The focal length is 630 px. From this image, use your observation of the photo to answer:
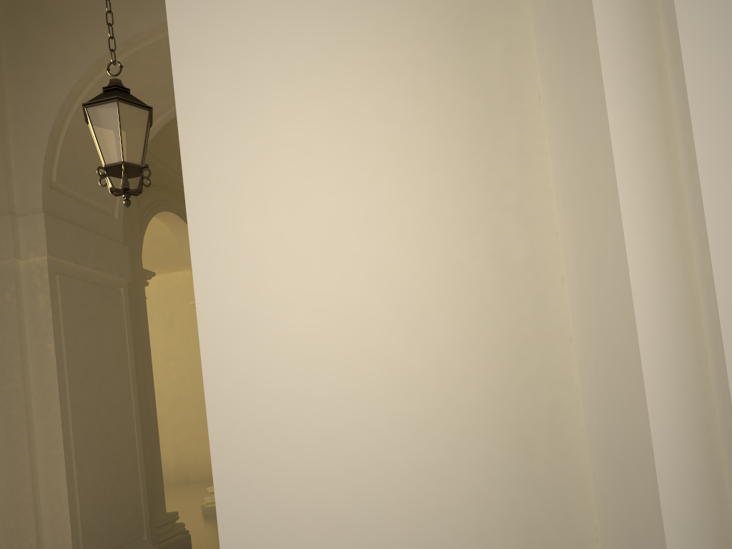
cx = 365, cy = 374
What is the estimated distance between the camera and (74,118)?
637cm

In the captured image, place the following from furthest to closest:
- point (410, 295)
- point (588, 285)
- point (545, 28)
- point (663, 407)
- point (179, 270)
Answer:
point (179, 270), point (410, 295), point (545, 28), point (588, 285), point (663, 407)

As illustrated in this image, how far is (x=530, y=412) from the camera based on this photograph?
876 mm

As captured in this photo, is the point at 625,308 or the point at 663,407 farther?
the point at 625,308

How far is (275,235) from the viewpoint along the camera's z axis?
0.95 m

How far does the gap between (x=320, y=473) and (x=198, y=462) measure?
64.3 feet

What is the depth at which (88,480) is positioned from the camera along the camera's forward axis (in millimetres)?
6342

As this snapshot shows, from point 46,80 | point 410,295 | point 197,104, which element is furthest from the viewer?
point 46,80

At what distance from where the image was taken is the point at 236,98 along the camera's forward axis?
0.97m

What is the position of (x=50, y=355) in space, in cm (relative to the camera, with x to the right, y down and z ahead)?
(-307, -18, 609)

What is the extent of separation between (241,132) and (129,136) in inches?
145

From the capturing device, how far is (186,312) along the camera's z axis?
1987 centimetres

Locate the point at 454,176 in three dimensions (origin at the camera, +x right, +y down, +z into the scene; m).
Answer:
(0.13, -0.29, 0.91)

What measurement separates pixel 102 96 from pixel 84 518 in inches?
158

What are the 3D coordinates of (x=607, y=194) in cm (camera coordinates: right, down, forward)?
(21, -16, 56)

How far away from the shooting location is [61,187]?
21.3ft

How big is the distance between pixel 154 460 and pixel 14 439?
10.2ft

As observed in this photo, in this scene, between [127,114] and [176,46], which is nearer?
[176,46]

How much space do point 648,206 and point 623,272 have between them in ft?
0.18

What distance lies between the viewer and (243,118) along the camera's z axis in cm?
97

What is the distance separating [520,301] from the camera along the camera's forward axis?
883mm

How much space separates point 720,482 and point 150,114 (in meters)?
4.59

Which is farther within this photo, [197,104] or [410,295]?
[197,104]
